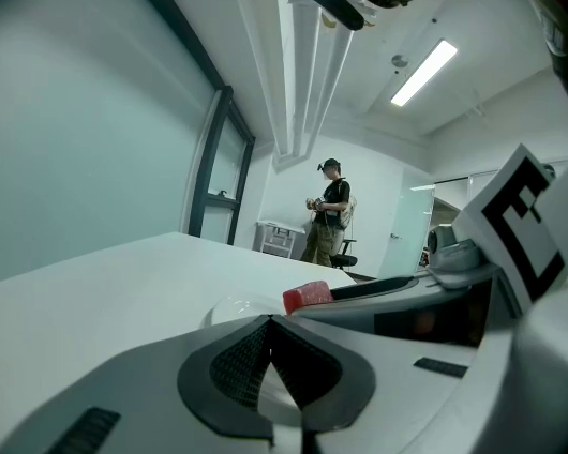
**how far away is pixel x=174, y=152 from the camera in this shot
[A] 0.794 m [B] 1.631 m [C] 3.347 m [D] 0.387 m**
A

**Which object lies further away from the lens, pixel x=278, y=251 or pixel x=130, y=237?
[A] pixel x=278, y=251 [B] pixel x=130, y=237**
A

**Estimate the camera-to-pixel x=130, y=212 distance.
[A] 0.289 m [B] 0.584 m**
B

